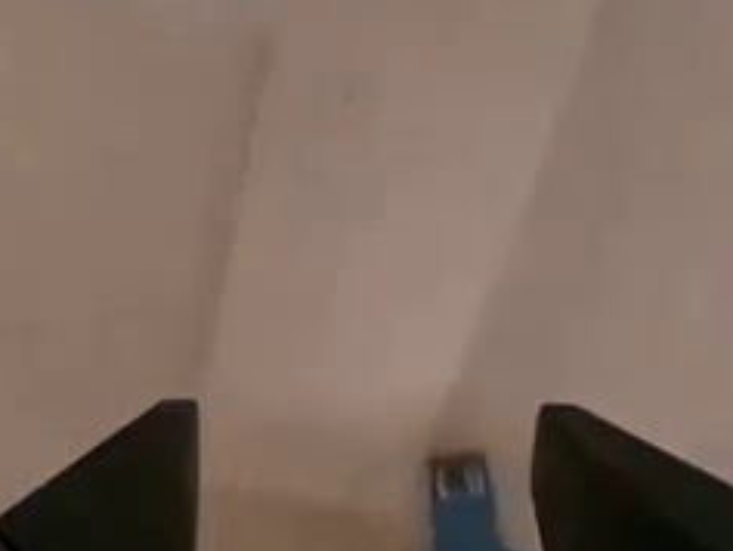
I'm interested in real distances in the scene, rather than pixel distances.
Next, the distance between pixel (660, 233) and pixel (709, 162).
1.5 cm.
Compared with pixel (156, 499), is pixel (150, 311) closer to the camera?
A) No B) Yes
A)
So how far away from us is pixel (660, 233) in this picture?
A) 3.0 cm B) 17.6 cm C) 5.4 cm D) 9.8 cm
B)
